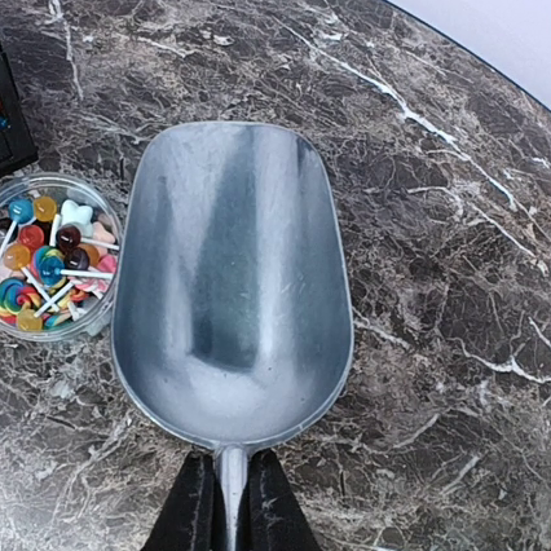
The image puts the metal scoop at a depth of 13.6 cm.
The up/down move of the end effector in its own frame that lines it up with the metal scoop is 3.8 cm up.
